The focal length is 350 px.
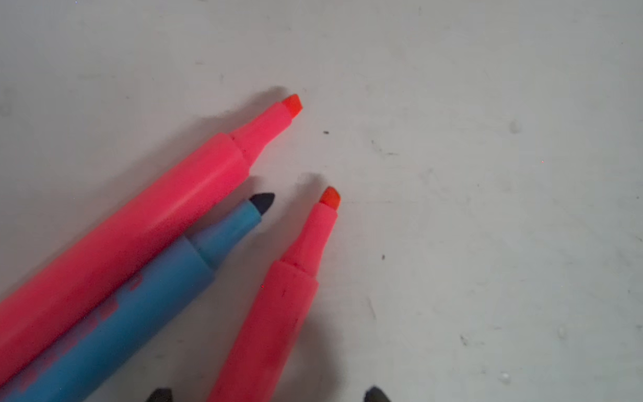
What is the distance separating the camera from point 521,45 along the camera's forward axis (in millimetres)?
149

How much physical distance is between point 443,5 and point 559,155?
67 millimetres

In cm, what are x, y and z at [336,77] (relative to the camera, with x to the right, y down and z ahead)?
(0.4, -3.9, 12.1)

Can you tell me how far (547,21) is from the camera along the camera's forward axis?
0.507ft

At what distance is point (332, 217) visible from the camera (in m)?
0.108

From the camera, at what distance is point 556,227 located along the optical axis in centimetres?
14.2

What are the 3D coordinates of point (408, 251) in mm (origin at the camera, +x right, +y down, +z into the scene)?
(27, 15, 122)

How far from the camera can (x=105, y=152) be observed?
0.094 m

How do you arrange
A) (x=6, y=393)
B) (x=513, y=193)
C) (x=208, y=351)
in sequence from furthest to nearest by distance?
(x=513, y=193) → (x=208, y=351) → (x=6, y=393)

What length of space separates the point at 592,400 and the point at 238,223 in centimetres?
13.4

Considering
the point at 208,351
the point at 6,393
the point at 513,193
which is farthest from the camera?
the point at 513,193

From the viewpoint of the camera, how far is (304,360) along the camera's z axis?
4.19 inches

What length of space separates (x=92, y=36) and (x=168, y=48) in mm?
22

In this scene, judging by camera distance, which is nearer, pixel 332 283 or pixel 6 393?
pixel 6 393

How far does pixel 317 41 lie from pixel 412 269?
0.255ft

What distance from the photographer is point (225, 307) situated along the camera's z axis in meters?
0.101

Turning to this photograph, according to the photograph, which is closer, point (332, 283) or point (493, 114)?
point (332, 283)

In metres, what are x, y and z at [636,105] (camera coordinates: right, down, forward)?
(0.123, -0.035, 0.163)

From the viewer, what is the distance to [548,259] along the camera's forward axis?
13.9cm

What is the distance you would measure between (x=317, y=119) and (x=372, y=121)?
2.0 cm

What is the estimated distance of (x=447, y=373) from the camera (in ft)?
0.396

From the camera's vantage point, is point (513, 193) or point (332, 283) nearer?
point (332, 283)

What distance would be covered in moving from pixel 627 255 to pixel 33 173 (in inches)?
8.00
